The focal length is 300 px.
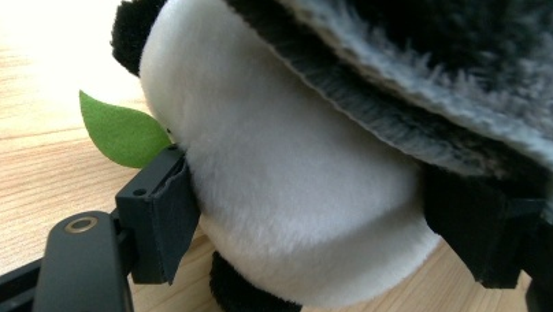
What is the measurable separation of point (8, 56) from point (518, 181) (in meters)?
0.222

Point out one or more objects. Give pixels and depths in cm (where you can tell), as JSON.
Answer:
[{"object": "green felt leaf", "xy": [119, 132]}, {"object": "black-and-white plush panda", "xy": [284, 195], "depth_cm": 7.7}]

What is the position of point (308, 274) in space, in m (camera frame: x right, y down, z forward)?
(0.009, 0.033, 0.083)

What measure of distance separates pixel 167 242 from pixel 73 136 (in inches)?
4.20

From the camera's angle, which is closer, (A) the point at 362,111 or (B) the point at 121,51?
(A) the point at 362,111

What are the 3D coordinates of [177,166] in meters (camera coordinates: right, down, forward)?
(-0.028, 0.003, 0.085)

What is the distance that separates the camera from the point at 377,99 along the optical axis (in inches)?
2.67

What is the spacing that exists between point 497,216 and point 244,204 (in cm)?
5.7

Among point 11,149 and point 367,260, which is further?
point 11,149

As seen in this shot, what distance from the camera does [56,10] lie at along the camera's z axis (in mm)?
190

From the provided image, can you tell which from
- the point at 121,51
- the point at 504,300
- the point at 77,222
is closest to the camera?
the point at 77,222

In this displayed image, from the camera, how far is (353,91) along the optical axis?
68mm

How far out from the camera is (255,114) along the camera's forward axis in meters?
0.076

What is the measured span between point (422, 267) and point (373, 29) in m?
0.161

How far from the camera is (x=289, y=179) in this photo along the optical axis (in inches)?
3.01

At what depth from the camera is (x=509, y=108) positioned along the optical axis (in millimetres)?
62

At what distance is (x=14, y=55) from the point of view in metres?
0.159

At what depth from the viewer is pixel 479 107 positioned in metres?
0.062
